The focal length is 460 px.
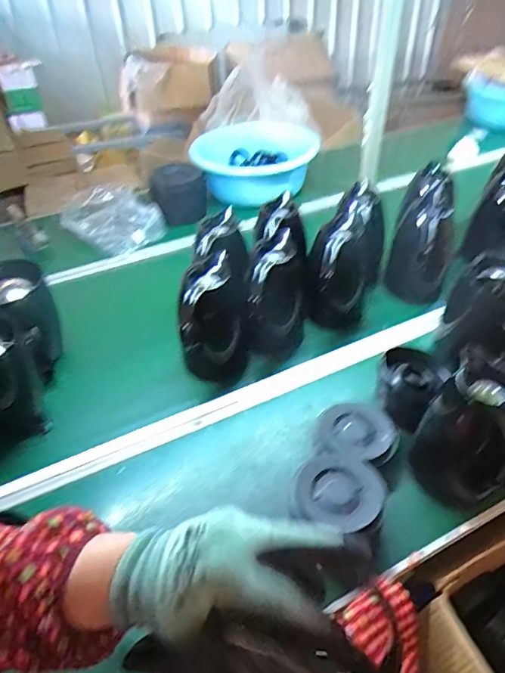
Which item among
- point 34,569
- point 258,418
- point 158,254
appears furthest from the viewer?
point 158,254

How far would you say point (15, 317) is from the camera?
2.422 feet

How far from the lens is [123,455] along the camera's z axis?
29.14 inches

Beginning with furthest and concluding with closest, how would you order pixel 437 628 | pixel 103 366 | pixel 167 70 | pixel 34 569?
pixel 167 70 → pixel 103 366 → pixel 437 628 → pixel 34 569

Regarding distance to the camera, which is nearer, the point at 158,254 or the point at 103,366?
the point at 103,366

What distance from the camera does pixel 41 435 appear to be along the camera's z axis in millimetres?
763

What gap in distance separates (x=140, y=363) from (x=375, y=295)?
1.696 ft

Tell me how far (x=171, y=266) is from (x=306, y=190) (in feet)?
1.89

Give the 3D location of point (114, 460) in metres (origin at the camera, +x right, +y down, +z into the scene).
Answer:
(-0.221, 0.198, 0.733)

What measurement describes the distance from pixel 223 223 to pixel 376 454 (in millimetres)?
517

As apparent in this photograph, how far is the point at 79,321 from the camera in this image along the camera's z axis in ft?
3.32

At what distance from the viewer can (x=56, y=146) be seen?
70.30 inches

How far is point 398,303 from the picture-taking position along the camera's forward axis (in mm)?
1005

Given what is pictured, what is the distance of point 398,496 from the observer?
0.68m

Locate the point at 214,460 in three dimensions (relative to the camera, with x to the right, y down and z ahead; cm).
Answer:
(-6.1, 19.8, 73.1)

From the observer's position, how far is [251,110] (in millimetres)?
2080

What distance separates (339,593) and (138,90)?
104.10 inches

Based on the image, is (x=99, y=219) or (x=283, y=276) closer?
(x=283, y=276)

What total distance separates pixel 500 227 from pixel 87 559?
1.05 meters

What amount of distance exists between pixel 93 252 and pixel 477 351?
980 mm

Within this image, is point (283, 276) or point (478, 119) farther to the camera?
point (478, 119)

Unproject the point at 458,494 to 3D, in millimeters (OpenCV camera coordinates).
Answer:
(296, 228, 657)

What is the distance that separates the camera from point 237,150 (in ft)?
5.00
